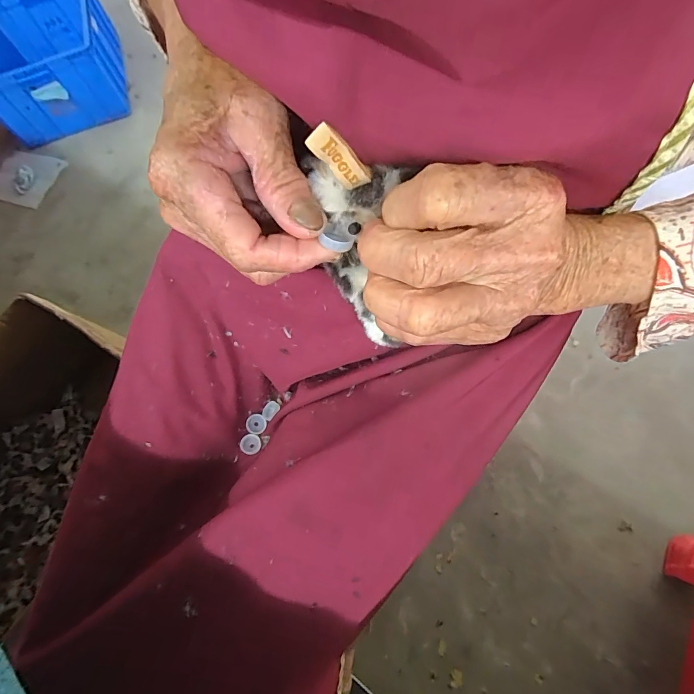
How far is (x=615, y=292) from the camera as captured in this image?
221mm

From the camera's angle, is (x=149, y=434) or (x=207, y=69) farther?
(x=149, y=434)

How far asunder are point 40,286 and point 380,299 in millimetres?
1365

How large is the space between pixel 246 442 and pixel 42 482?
659 millimetres

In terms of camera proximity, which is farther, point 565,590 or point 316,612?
point 565,590

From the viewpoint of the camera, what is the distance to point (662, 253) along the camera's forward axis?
208 millimetres

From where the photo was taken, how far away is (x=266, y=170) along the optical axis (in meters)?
0.177

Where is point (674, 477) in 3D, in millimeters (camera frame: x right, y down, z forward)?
(634, 254, 785)

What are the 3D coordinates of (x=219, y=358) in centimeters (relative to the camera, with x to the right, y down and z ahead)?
(-10.2, 1.0, 32.5)

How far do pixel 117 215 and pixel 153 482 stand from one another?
1.218m

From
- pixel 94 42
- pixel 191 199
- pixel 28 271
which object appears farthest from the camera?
pixel 94 42

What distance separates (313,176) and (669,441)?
3.134 ft

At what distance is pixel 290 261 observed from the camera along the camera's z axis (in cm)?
18.3

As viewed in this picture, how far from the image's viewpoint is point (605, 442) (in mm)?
833

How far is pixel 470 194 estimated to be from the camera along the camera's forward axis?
0.457 feet

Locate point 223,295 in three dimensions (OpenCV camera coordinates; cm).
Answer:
(-9.1, -3.7, 29.8)

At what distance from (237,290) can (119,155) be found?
4.587ft

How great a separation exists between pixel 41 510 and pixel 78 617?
0.622 metres

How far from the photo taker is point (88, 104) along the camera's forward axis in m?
1.365

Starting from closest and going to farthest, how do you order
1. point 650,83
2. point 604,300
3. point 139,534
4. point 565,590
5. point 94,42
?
point 650,83
point 604,300
point 139,534
point 565,590
point 94,42

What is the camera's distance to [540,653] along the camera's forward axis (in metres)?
0.703

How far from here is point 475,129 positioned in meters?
0.154

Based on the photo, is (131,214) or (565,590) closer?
(565,590)
